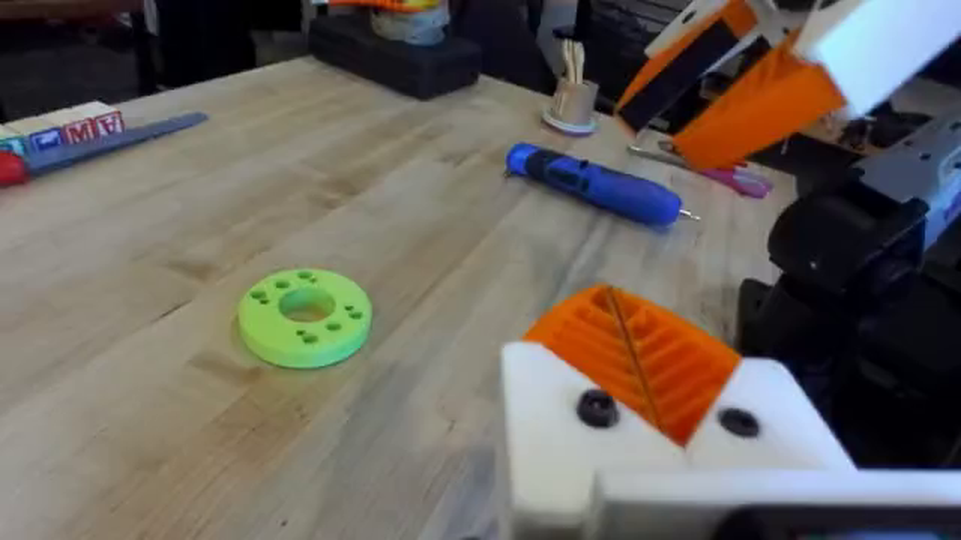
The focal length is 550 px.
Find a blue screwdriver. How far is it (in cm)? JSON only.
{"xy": [619, 192], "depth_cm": 60.1}
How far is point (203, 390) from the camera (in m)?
0.331
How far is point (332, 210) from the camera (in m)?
0.520
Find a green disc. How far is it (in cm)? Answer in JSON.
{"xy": [305, 309], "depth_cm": 39.5}
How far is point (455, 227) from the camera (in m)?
0.537
